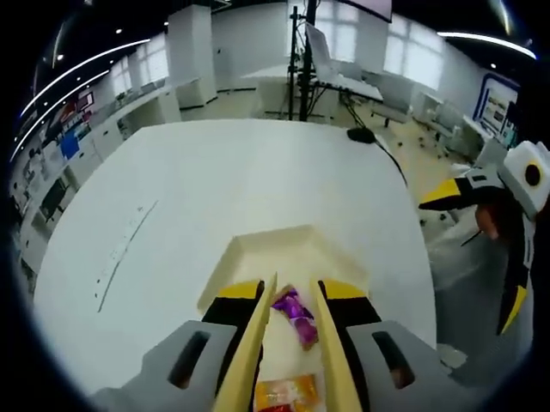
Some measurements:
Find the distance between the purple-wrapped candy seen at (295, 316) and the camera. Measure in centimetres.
Looks like 18.3 cm.
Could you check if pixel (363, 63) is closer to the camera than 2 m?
No
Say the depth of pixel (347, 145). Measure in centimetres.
49.8 cm.
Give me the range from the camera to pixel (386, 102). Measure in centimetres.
About 199.7 cm.
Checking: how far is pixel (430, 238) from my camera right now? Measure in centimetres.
It's roughly 109.1 cm from the lens.
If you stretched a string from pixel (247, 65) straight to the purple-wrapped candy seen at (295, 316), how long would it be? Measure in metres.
4.648 m
